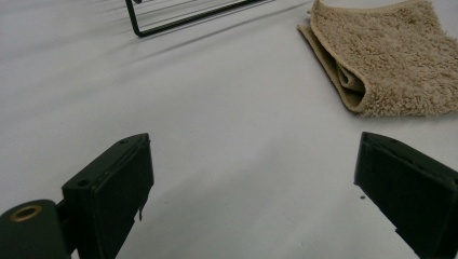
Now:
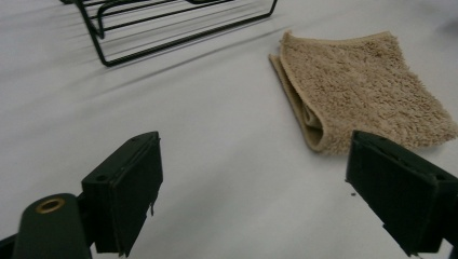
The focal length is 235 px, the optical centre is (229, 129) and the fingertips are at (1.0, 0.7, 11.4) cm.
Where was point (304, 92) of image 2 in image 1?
[339, 55]
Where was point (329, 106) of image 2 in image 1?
[367, 68]
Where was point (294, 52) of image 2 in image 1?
[324, 20]
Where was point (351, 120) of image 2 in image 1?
[392, 79]
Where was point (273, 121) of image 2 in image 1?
[308, 86]
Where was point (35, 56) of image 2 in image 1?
[71, 28]
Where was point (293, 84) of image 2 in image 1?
[327, 49]
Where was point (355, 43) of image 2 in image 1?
[387, 11]
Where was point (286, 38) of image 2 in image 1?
[317, 5]
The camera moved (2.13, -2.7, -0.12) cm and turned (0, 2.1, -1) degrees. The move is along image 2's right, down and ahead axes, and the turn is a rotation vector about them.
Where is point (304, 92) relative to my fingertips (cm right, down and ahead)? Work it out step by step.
In image 1: (339, 55)
Lens distortion: small
With the camera's turn undone = (339, 55) rotated by (0, -2.1, 1) degrees = (330, 58)
Disparity in y = 58 - 92 = -34 px
Pixels from centre = 58 - 129 = -71 px
Depth = (focal length * move down - pixels from centre * move ahead) / disparity = (235 * (-2.7) - (-71) * (-0.12)) / (-34) = (-634.5 - 8.52) / (-34) = -643.02 / (-34) = 18.9 cm
Right of the camera = (x - centre x) * depth / focal length = (304 - 229) * 18.9 / 235 = 6.0 cm
Down from the camera = (y - centre y) * depth / focal length = (92 - 129) * 18.9 / 235 = -3.0 cm
From the fingertips = (right, down, depth) - fingertips = (6.0, -3.0, 18.9) - (1.0, 0.7, 11.4) = (5.0, -3.7, 7.5) cm
Between the fingers? no
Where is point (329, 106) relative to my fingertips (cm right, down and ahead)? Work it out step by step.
In image 1: (367, 68)
Lens distortion: small
With the camera's turn undone = (367, 68) rotated by (0, -2.1, 1) degrees = (357, 72)
Disparity in y = 72 - 106 = -34 px
Pixels from centre = 72 - 129 = -57 px
Depth = (focal length * move down - pixels from centre * move ahead) / disparity = (235 * (-2.7) - (-57) * (-0.12)) / (-34) = (-634.5 - 6.84) / (-34) = -641.34 / (-34) = 18.9 cm
Right of the camera = (x - centre x) * depth / focal length = (329 - 229) * 18.9 / 235 = 8.0 cm
Down from the camera = (y - centre y) * depth / focal length = (106 - 129) * 18.9 / 235 = -1.8 cm
From the fingertips = (right, down, depth) - fingertips = (8.0, -1.8, 18.9) - (1.0, 0.7, 11.4) = (7.0, -2.5, 7.5) cm
Between the fingers? no
